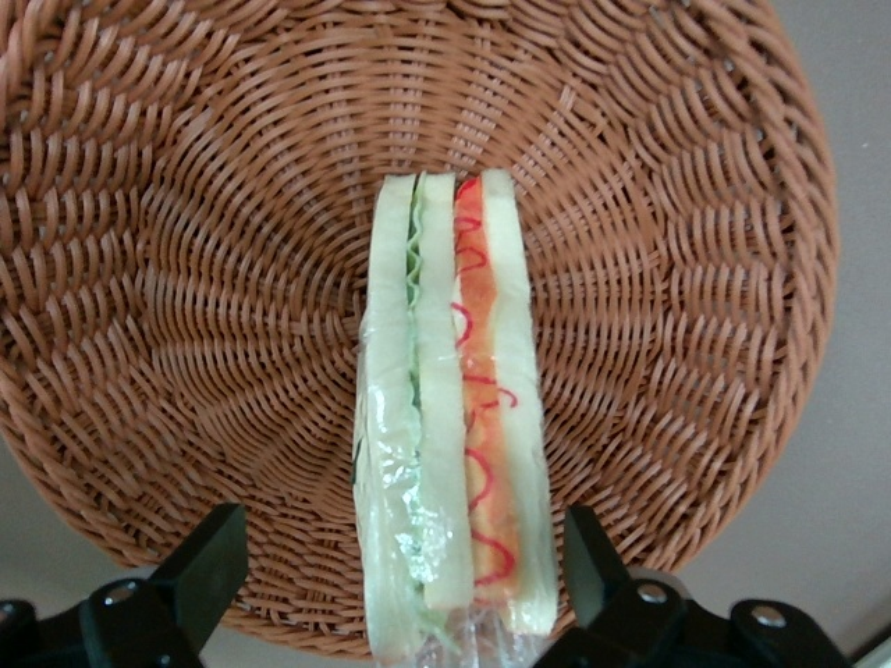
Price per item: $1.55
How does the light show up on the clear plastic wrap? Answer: as bright, shiny glare
For the TCP to reach the sandwich at (x=453, y=419), what translation is needed in the TCP frame (cm)? Answer: Right 1.3 centimeters, then up 3.4 centimeters, then back 1.4 centimeters
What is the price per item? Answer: $1.55
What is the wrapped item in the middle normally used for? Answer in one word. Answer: eating
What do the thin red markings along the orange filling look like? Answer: wavy, squiggly lines
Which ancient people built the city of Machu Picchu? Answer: The Inca built Machu Picchu.
